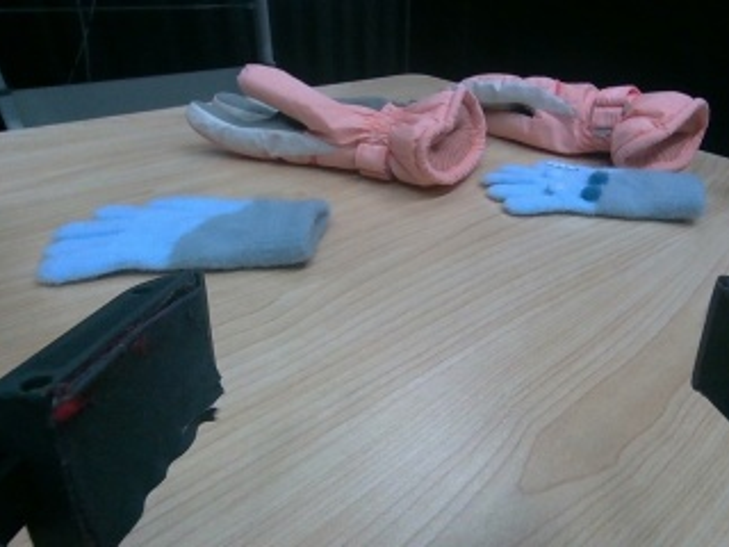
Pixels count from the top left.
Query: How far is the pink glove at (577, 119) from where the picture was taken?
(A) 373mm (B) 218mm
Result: (A) 373mm
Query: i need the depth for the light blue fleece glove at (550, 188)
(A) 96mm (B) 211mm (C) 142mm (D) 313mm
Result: (D) 313mm
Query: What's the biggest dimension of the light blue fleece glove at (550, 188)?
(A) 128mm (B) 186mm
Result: (A) 128mm
